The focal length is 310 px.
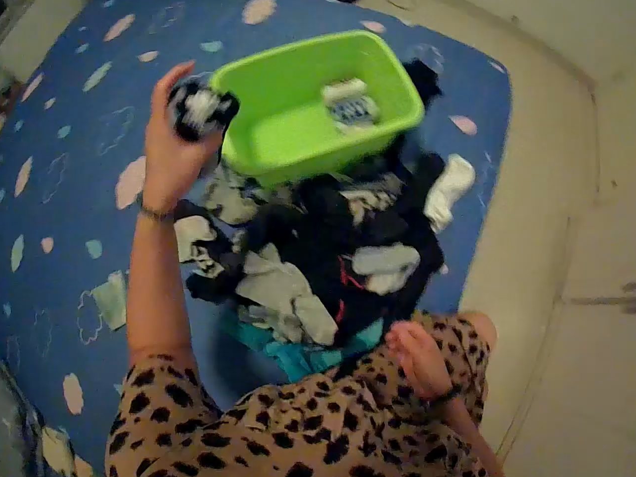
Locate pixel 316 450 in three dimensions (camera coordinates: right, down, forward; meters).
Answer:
(-0.007, 0.197, 0.236)

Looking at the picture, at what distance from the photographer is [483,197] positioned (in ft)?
2.056

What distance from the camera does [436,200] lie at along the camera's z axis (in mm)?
580

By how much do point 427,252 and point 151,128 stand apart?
520 mm

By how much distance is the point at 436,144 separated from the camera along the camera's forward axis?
0.636m

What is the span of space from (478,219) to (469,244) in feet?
0.217

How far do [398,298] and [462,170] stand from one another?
0.305m

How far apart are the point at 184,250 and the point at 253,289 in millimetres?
187

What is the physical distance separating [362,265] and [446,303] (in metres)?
0.227

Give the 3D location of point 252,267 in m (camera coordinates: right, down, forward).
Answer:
(-0.109, 0.047, 0.500)

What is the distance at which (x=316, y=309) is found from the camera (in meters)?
0.488

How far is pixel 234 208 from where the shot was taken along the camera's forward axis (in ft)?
2.027

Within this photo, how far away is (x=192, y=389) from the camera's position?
289mm

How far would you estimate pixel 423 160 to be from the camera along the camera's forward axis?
62.9 cm

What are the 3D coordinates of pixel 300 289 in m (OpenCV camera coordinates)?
(-0.029, 0.085, 0.508)

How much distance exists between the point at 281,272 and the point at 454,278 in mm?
359

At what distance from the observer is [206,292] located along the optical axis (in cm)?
59.1

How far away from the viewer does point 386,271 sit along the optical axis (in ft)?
1.701
